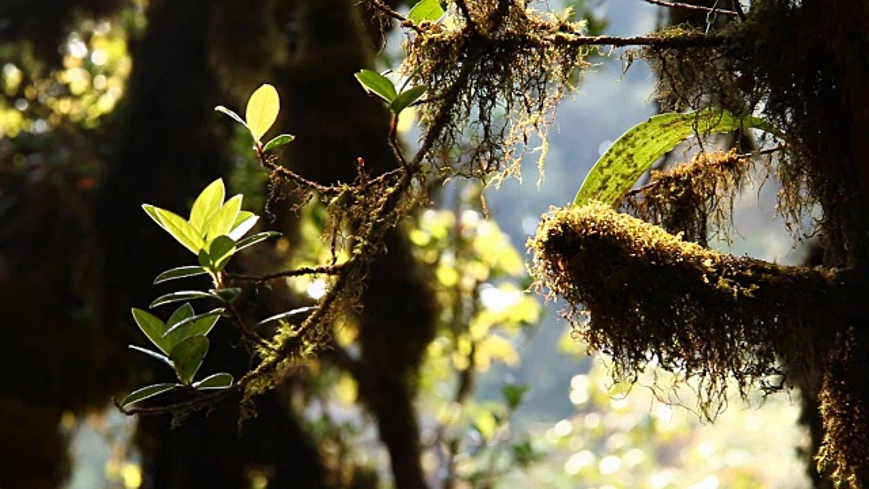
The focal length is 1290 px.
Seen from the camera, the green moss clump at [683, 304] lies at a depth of 94.3 cm.
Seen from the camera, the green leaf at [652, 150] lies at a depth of 106.9 cm.
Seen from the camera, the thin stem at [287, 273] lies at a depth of 92.7 cm.
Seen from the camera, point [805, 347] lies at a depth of 94.3 cm.
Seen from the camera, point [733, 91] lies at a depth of 98.2 cm.
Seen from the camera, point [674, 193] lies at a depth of 115.3 cm.
